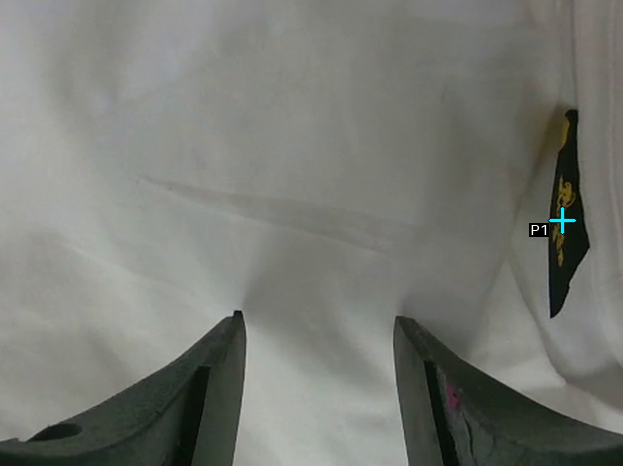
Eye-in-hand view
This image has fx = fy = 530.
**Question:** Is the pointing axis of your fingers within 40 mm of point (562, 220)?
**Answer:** Nope.

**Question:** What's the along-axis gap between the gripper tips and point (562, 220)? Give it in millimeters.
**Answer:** 7 mm.

